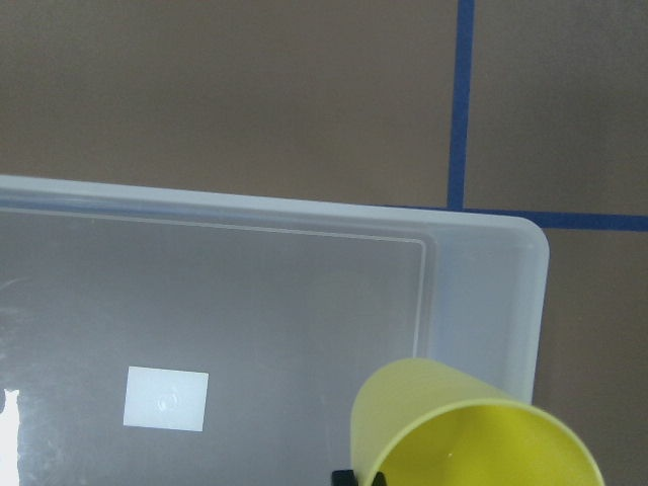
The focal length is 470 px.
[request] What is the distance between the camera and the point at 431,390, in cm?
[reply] 20.7 cm
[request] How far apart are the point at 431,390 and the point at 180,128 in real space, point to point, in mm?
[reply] 188 mm
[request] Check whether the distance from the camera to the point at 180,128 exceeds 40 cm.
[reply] no
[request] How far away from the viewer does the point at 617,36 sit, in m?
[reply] 0.284 m
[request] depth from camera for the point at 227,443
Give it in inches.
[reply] 10.9 in
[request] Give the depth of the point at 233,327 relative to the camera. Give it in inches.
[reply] 10.7 in
